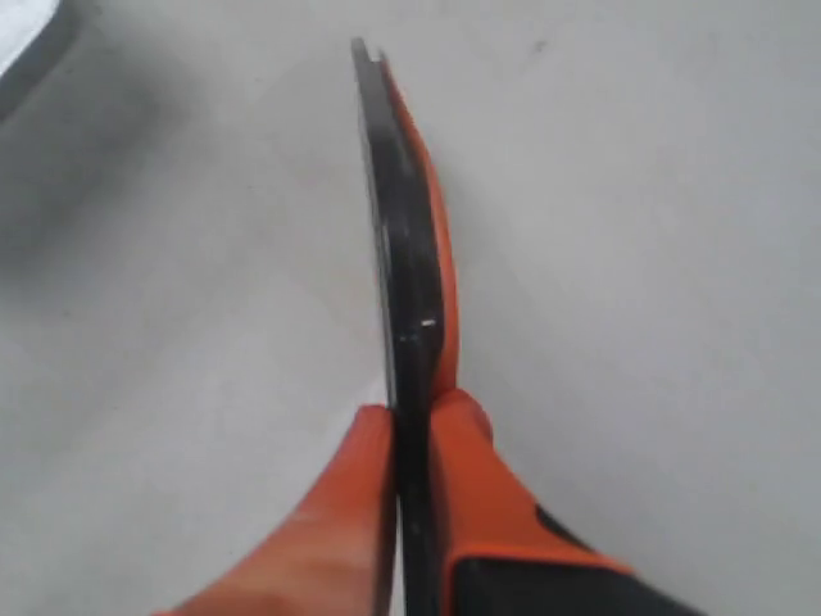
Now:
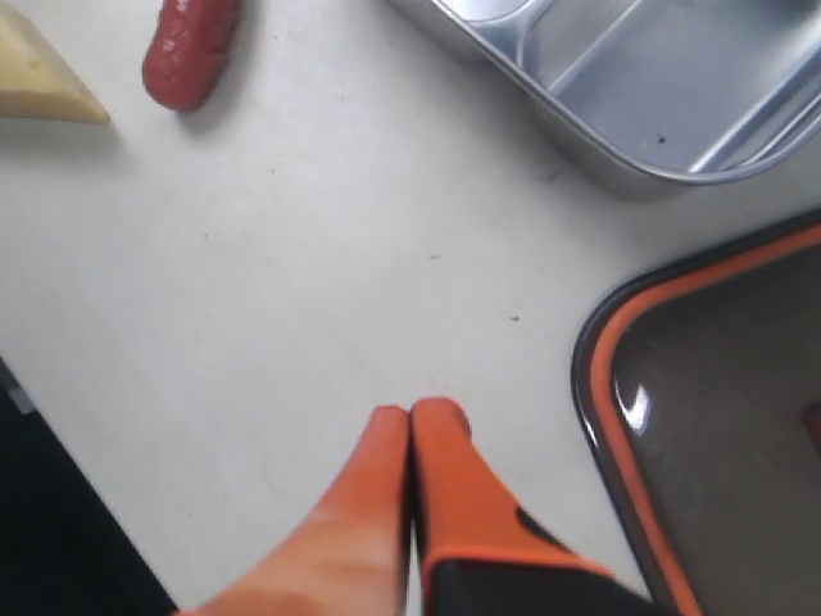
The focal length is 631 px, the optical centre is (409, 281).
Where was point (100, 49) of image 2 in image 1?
out of view
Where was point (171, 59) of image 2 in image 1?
out of view
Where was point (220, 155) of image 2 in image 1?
out of view
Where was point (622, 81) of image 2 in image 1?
out of view
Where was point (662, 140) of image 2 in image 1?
out of view
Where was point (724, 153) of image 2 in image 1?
out of view
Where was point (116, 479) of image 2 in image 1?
out of view
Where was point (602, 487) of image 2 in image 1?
out of view
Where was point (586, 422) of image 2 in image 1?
out of view
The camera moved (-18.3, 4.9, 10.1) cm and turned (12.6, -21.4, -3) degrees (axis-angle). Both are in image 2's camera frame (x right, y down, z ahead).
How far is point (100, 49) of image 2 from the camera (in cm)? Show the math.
In image 1: out of view, so can't triangulate
Depth ≈ 28.7 cm
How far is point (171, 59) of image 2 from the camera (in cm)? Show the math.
In image 1: out of view, so can't triangulate
Depth ≈ 25.4 cm
